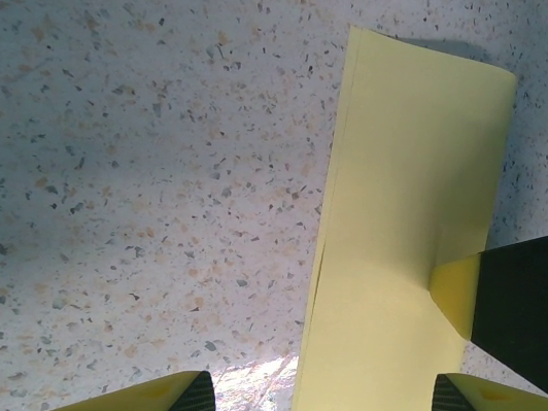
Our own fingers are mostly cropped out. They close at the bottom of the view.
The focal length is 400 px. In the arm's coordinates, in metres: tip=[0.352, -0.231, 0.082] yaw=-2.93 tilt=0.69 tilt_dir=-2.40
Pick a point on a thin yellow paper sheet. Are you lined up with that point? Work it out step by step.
Thin yellow paper sheet: at (423, 122)
Going straight down, the gripper lands at: (214, 313)
Gap right in the picture ≈ 0.108 m
Gap up in the picture ≈ 0.078 m
Picture right, in the arm's axes = (cos(yaw), sin(yaw)) = (cos(-2.93), sin(-2.93)) = (-0.978, -0.210)
Picture up, in the arm's axes = (-sin(yaw), cos(yaw)) = (0.210, -0.978)
Move = gap right × picture right + gap up × picture up = 0.108 × (-0.978, -0.210) + 0.078 × (0.210, -0.978) = (-0.089, -0.099) m
Target = tip + move = (0.352, -0.231) + (-0.089, -0.099) = (0.263, -0.330) m
Length of the move = √((-0.089)² + (-0.099)²) = 0.133 m
Lined up (within 0.02 m)? 0.133 ≥ 0.02, so no
